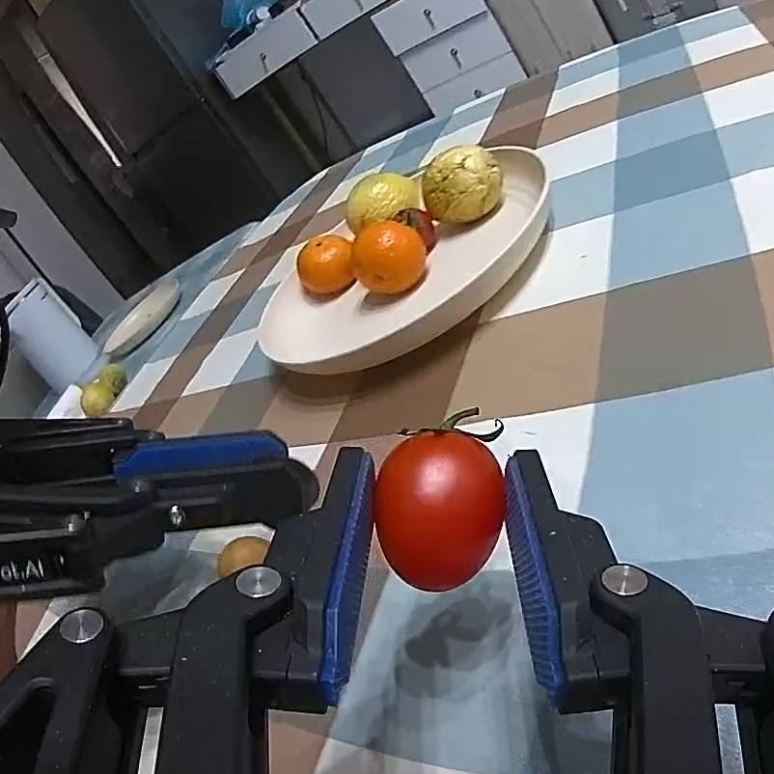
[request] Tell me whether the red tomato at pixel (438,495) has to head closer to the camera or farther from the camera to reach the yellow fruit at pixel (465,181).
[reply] Farther
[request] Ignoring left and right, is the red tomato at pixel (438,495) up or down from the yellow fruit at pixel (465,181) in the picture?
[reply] Down
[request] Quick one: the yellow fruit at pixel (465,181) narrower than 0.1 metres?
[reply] Yes
